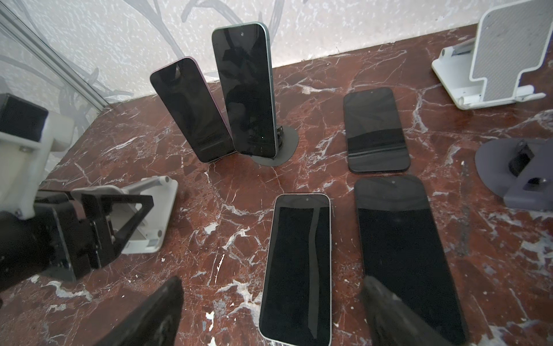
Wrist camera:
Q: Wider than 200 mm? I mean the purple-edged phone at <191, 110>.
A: No.
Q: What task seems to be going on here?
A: placing phones on stands
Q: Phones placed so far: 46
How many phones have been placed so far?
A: 46 phones
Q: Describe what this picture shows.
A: Several dark-screened phones and some white and grey stands are on a reddish-brown marbled surface, with black gripper parts at the edge of the view.
